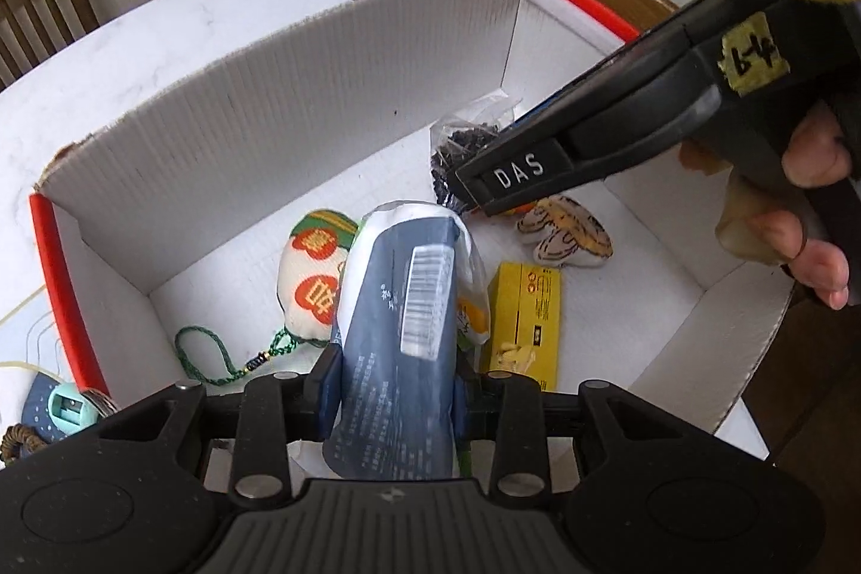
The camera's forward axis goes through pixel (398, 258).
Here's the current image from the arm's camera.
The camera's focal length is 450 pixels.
What is the camera-relative position of the barcode, in millimeters, with the axes x right, y down, z forward?
=> (12, 4, 132)
